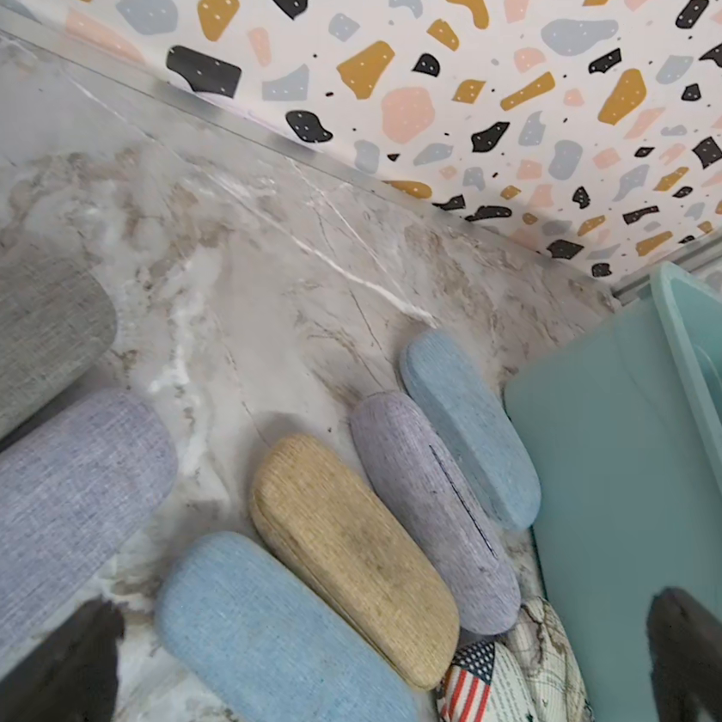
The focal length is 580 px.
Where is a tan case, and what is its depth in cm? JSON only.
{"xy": [330, 528], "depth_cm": 31.8}
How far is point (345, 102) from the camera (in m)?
0.493
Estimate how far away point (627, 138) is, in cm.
58.3
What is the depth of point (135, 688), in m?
0.259
